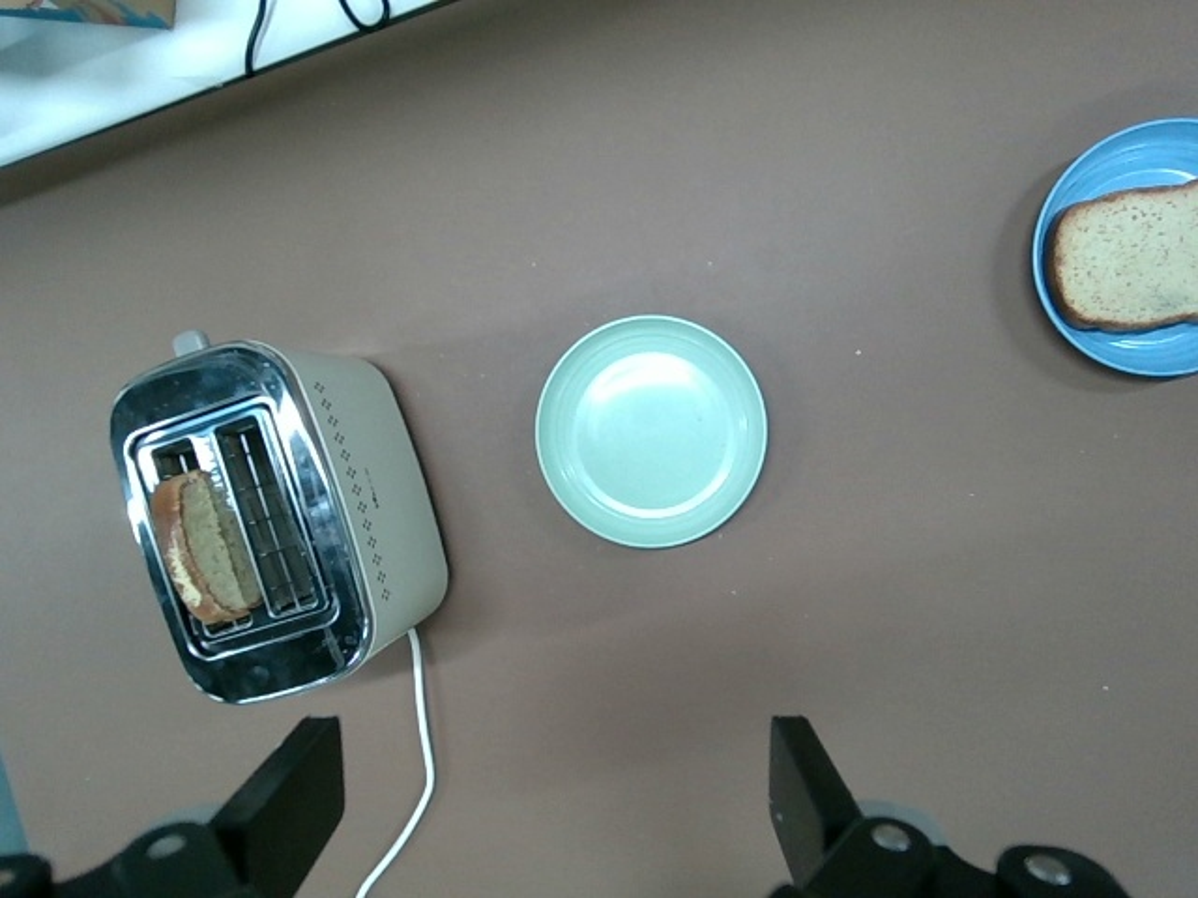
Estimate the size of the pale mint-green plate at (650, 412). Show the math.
True size ≈ 19.9 cm
Edges: (651, 317), (651, 547)
Size in pixels = 547 - 317 = 230 px
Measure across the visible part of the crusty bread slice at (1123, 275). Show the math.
True size ≈ 10.9 cm
Edges: (1123, 191), (1123, 330)
Size in pixels = 330 - 191 = 139 px
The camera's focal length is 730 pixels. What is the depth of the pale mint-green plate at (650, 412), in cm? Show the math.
Depth = focal length * true size / size in pixels = 730 * 19.9 / 230 = 63.2 cm
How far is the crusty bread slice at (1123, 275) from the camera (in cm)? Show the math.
Depth = focal length * true size / size in pixels = 730 * 10.9 / 139 = 57.2 cm
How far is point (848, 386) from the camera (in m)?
0.62
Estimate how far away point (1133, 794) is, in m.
0.61
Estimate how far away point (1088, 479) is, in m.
0.60
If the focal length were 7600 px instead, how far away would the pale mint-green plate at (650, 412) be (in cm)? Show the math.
Depth = focal length * true size / size in pixels = 7600 * 19.9 / 230 = 657.6 cm
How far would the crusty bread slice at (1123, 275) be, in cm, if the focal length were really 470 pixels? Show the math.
Depth = focal length * true size / size in pixels = 470 * 10.9 / 139 = 36.9 cm
